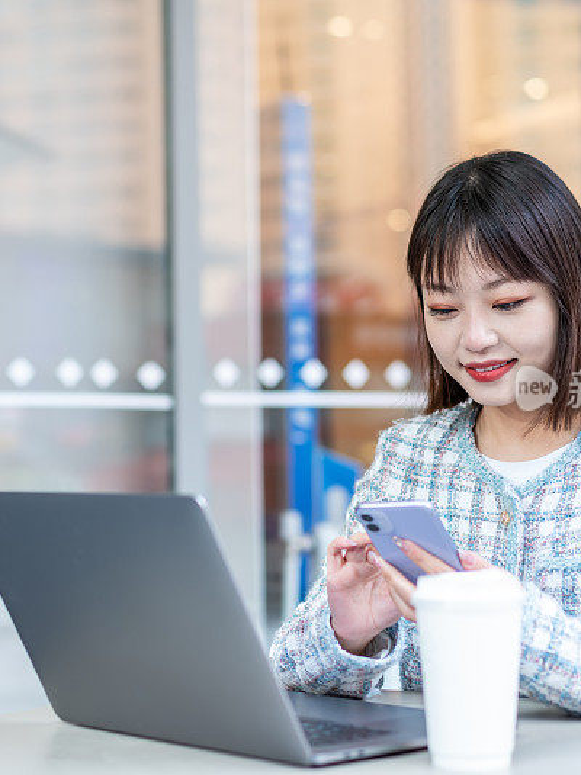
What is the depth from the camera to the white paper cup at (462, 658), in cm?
106.6
